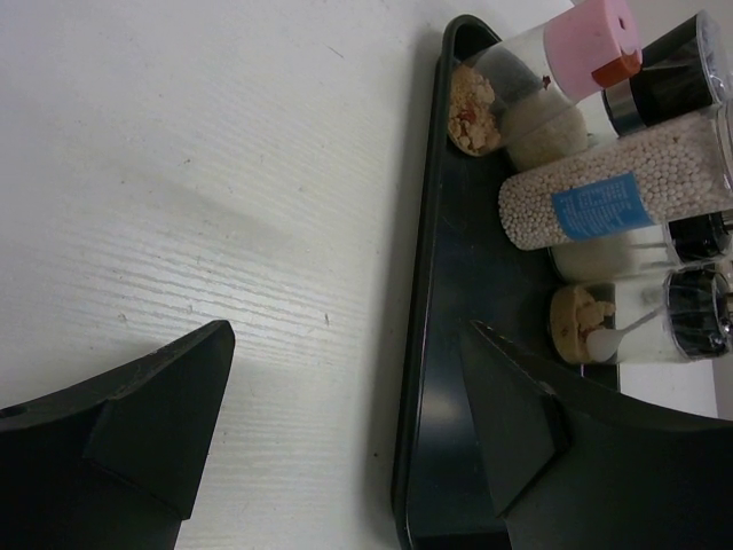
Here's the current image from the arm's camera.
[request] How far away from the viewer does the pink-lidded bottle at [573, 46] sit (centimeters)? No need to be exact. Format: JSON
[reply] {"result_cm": 23}
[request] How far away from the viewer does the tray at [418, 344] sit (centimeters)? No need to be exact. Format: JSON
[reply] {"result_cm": 23}
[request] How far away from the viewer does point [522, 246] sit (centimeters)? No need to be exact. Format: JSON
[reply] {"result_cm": 33}
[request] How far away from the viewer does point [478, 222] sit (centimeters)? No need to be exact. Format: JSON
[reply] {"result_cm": 31}
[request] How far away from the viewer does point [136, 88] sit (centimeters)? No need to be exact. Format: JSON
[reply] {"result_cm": 18}
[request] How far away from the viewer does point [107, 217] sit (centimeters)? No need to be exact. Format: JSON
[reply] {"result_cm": 16}
